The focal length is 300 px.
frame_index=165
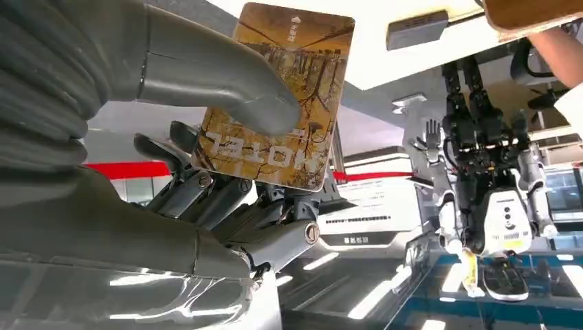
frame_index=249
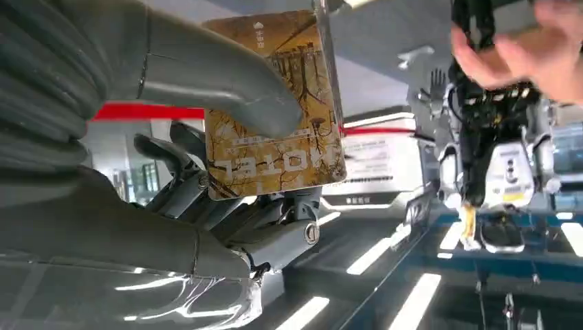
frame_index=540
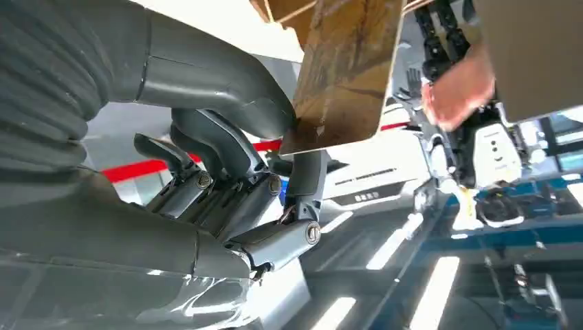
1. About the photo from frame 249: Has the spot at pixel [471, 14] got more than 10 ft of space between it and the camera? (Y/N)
N.
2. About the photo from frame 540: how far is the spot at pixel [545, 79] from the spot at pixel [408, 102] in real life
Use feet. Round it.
The vector from the spot at pixel [408, 102] to the spot at pixel [545, 79] has a length of 6 ft.
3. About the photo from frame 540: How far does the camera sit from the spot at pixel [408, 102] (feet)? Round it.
From where the picture was taken, the spot at pixel [408, 102] is about 7 ft away.
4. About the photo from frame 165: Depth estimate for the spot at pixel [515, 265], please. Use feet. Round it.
The distance from the camera to the spot at pixel [515, 265] is 6 ft.
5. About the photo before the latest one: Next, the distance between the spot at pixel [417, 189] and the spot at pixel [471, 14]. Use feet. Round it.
Taking depth into account, the spot at pixel [417, 189] and the spot at pixel [471, 14] are 20 ft apart.
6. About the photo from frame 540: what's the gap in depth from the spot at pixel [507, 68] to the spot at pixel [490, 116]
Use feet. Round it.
The depth of the spot at pixel [490, 116] exceeds that of the spot at pixel [507, 68] by 5 ft.
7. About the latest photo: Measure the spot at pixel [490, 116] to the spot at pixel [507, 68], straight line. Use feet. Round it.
The distance from the spot at pixel [490, 116] to the spot at pixel [507, 68] is 6 ft.
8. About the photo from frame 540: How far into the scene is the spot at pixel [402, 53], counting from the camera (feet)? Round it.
The image puts the spot at pixel [402, 53] at a depth of 12 ft.
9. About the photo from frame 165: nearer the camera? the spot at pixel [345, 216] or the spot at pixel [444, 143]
The spot at pixel [345, 216] and the spot at pixel [444, 143] differ in depth, and the closer of them is the spot at pixel [444, 143].
